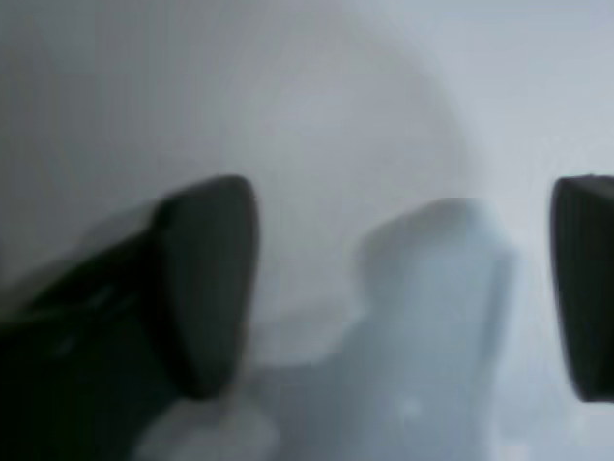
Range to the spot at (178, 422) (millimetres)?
121
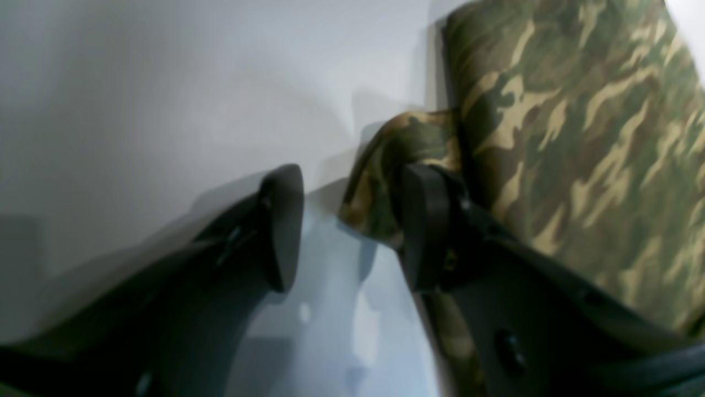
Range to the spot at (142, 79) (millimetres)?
107
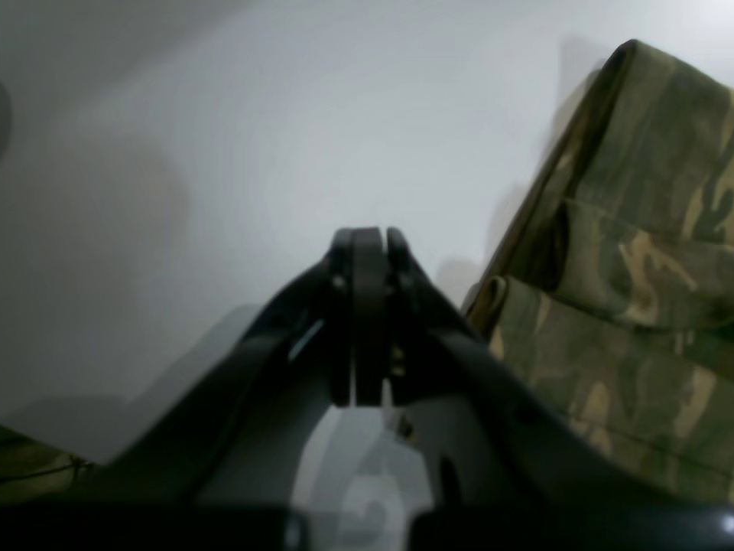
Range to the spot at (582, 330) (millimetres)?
184
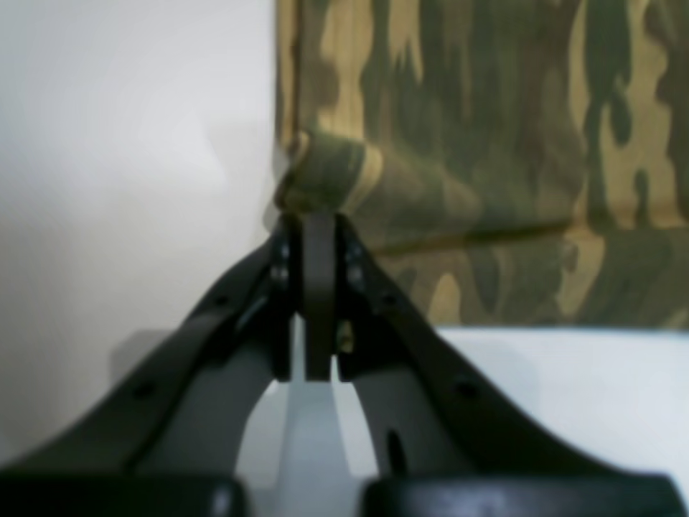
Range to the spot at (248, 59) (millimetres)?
133
